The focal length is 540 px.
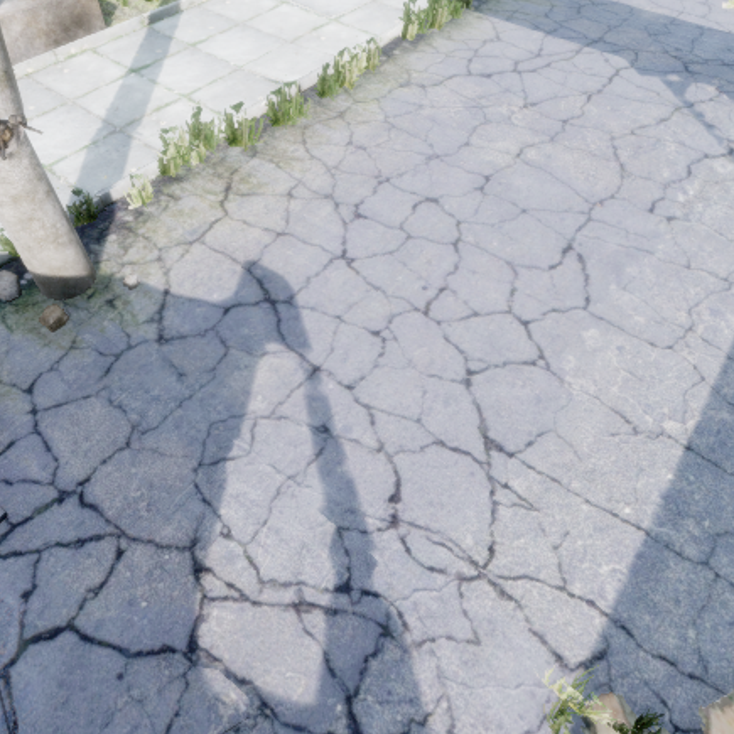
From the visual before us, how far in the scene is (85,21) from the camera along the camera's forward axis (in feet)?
23.6

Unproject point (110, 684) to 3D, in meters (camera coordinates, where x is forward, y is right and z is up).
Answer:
(3.01, -1.43, -1.75)

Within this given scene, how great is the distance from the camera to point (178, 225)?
5192 millimetres

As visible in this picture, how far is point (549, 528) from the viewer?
3.71 metres

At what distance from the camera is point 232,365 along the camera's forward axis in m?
4.28

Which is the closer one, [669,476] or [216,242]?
[669,476]

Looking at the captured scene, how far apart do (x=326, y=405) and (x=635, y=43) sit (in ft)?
25.1

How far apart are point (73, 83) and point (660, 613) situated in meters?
8.28

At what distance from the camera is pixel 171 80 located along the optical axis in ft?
22.3

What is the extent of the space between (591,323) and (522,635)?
263 centimetres

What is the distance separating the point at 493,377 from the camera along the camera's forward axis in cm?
438

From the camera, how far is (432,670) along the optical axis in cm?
319

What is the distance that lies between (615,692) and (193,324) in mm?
3807

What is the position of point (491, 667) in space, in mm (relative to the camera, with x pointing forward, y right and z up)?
(3226, 696, -1696)

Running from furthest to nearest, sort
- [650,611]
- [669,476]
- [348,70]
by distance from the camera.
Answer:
1. [348,70]
2. [669,476]
3. [650,611]

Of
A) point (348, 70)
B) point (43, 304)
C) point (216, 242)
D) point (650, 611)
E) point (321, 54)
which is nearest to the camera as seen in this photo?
point (650, 611)

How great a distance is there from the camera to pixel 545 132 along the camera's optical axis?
6.47 meters

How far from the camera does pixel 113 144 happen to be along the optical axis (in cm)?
592

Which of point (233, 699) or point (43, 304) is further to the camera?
point (43, 304)

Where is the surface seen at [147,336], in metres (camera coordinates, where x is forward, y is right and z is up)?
(4.40, -1.84, 0.26)

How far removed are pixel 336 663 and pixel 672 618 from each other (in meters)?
2.03

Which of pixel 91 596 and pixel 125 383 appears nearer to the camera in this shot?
pixel 91 596

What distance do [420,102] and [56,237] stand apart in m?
4.74
